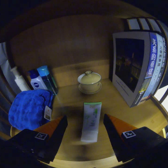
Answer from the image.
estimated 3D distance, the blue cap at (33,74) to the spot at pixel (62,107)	0.180 meters
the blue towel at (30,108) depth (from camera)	0.172 meters
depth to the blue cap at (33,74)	0.248 meters
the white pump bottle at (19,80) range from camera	0.245 meters
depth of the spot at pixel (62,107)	0.242 meters
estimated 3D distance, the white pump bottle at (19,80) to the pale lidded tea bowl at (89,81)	0.296 meters
